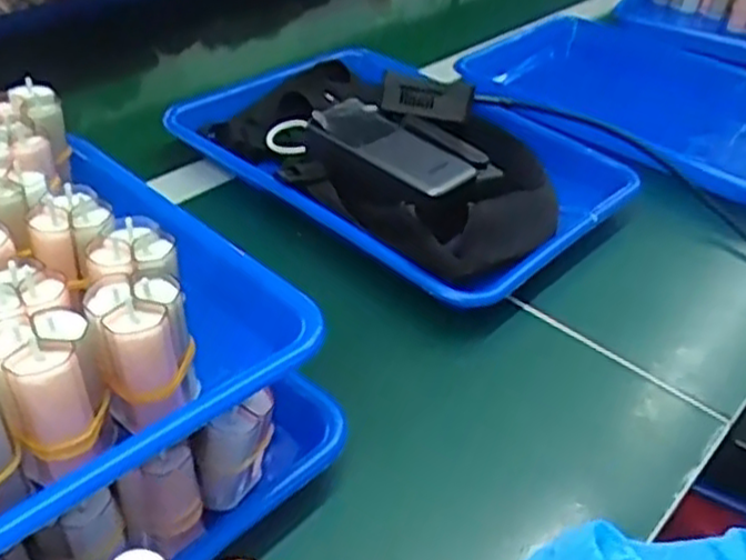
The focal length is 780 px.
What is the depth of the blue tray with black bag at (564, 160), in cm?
62.2
